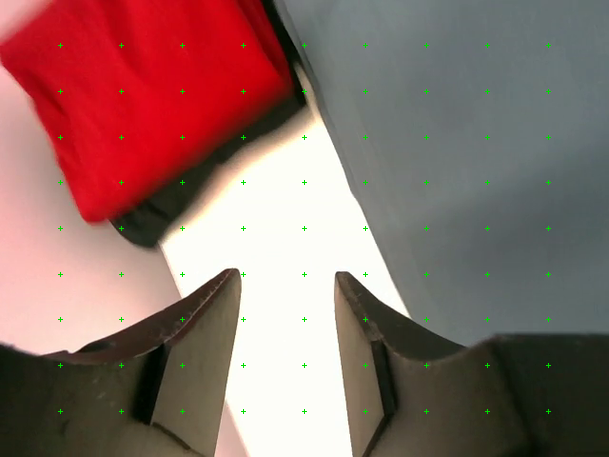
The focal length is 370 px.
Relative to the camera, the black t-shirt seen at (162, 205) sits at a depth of 13.9 inches.
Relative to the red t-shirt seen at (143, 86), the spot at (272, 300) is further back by 3.2 inches.
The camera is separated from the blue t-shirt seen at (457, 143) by 9.8 inches.
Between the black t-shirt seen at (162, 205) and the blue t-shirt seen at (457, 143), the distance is 10.3 inches.
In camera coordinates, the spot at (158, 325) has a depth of 3.5 inches.
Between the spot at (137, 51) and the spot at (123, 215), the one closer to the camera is the spot at (137, 51).
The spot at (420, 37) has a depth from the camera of 9.8 inches.
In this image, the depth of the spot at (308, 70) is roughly 11.7 inches.
